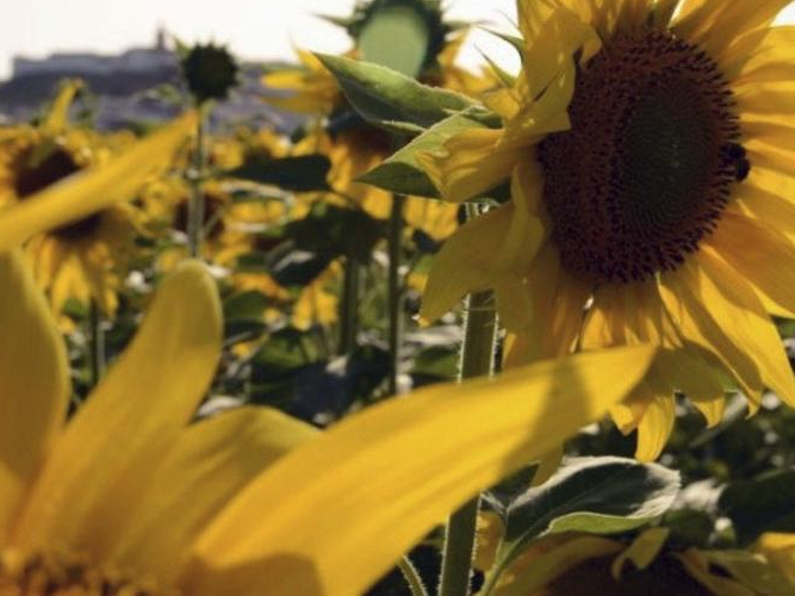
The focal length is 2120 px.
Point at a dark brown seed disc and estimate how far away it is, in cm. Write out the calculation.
Location: (641, 157)
Edges: (602, 279), (677, 38)
Size in the image = √((677 - 602)² + (279 - 38)²) = 252 px
Physical size ≈ 10.1 cm
Distance from the camera = focal length · physical size / size in the image = 2120 · 10.1 / 252 = 85.0 cm
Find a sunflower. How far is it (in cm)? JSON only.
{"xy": [674, 146], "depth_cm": 87.0}
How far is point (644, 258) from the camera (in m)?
0.857
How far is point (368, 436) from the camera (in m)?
0.463
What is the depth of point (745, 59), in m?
0.869
